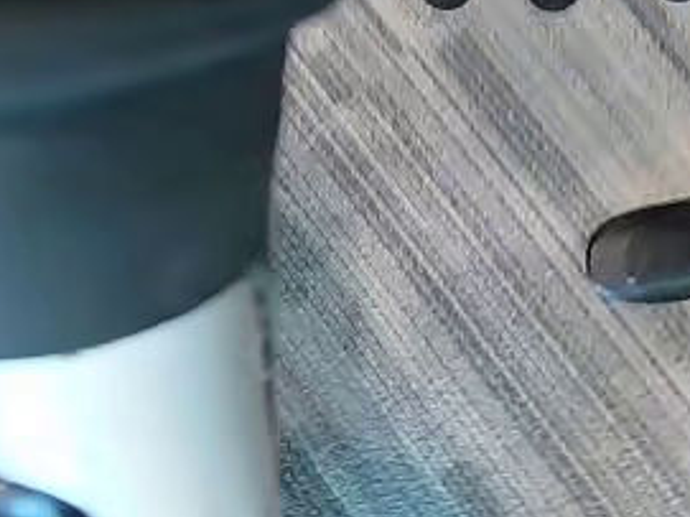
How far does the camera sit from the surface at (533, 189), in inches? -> 21.7 inches
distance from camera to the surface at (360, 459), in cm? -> 61.2 centimeters
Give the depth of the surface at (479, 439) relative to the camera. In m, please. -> 0.582 meters
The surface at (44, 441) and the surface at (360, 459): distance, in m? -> 0.528 meters
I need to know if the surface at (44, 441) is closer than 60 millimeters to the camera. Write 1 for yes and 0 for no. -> 0
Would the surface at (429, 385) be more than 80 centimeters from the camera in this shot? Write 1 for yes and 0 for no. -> 0
